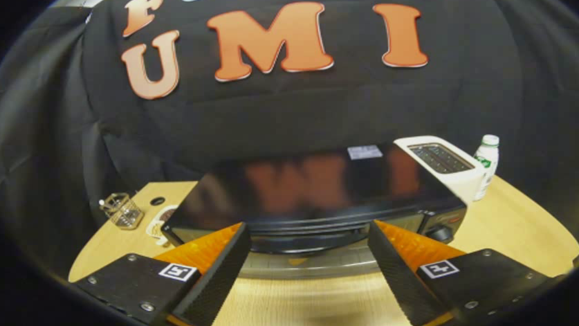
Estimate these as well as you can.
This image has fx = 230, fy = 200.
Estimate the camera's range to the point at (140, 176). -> roughly 101.5 cm
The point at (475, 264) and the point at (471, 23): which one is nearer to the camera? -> the point at (475, 264)
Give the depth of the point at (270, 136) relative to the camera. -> roughly 82.5 cm
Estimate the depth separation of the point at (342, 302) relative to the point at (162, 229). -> roughly 3.9 cm
